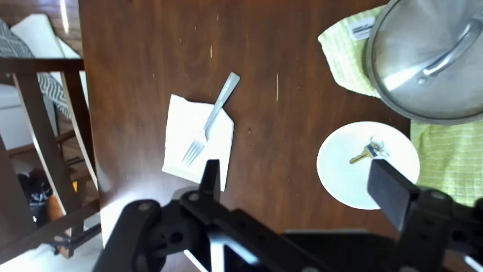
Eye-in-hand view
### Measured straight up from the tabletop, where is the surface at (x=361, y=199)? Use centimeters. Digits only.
2.0

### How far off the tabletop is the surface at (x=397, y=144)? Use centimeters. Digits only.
1.8

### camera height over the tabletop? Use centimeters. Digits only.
44.7

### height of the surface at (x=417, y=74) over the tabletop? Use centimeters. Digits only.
1.6

